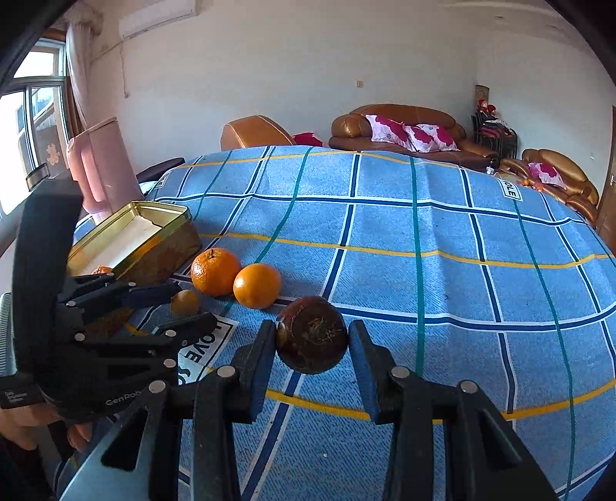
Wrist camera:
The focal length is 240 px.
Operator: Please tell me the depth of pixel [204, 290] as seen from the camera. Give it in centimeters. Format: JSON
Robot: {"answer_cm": 18.7}
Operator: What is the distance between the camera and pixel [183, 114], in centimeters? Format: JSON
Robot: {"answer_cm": 174.2}
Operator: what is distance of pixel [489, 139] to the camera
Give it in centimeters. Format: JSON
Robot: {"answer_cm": 233.0}
